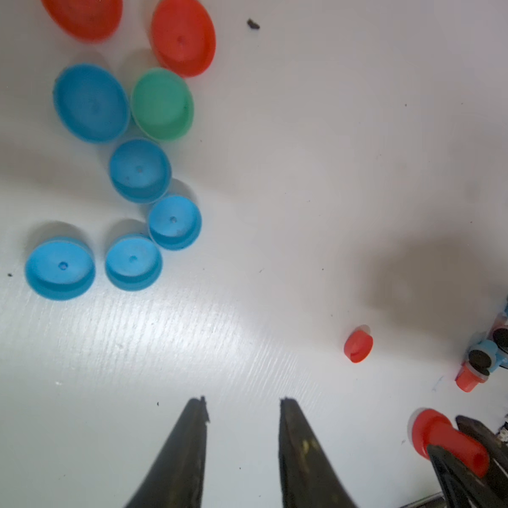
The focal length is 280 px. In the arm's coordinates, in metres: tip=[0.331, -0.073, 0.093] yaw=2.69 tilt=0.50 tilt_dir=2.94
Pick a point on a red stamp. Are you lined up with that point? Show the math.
Red stamp: pixel (450, 443)
Going straight down, the gripper lands at: (178, 303)
Gap right in the picture ≈ 0.130 m
Gap up in the picture ≈ -0.077 m
Picture right, in the arm's axes = (cos(yaw), sin(yaw)) = (cos(2.69), sin(2.69)) = (-0.900, 0.436)
Picture up, in the arm's axes = (-sin(yaw), cos(yaw)) = (-0.436, -0.900)
Move = gap right * picture right + gap up * picture up = 0.130 * (-0.900, 0.436) + (-0.077) * (-0.436, -0.900) = (-0.083, 0.126) m
Goal = tip + move = (0.331, -0.073) + (-0.083, 0.126) = (0.248, 0.053) m
Distance to move = sqrt((-0.083)^2 + 0.126^2) = 0.151 m
Lined up (within 0.02 m)? 0.151 >= 0.02, so no
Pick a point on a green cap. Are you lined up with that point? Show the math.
Green cap: pixel (162, 103)
Going straight down, the gripper lands at: (178, 303)
Gap right in the picture ≈ -0.001 m
Gap up in the picture ≈ 0.095 m
Picture right, in the arm's axes = (cos(yaw), sin(yaw)) = (cos(2.69), sin(2.69)) = (-0.900, 0.436)
Picture up, in the arm's axes = (-sin(yaw), cos(yaw)) = (-0.436, -0.900)
Move = gap right * picture right + gap up * picture up = -0.001 * (-0.900, 0.436) + 0.095 * (-0.436, -0.900) = (-0.041, -0.086) m
Goal = tip + move = (0.331, -0.073) + (-0.041, -0.086) = (0.290, -0.159) m
Distance to move = sqrt((-0.041)^2 + (-0.086)^2) = 0.095 m
Lined up (within 0.02 m)? 0.095 >= 0.02, so no
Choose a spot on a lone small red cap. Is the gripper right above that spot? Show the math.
Lone small red cap: pixel (357, 347)
Going straight down, the gripper lands at: (178, 303)
Gap right in the picture ≈ 0.147 m
Gap up in the picture ≈ -0.076 m
Picture right, in the arm's axes = (cos(yaw), sin(yaw)) = (cos(2.69), sin(2.69)) = (-0.900, 0.436)
Picture up, in the arm's axes = (-sin(yaw), cos(yaw)) = (-0.436, -0.900)
Move = gap right * picture right + gap up * picture up = 0.147 * (-0.900, 0.436) + (-0.076) * (-0.436, -0.900) = (-0.099, 0.132) m
Goal = tip + move = (0.331, -0.073) + (-0.099, 0.132) = (0.232, 0.059) m
Distance to move = sqrt((-0.099)^2 + 0.132^2) = 0.165 m
Lined up (within 0.02 m)? 0.165 >= 0.02, so no
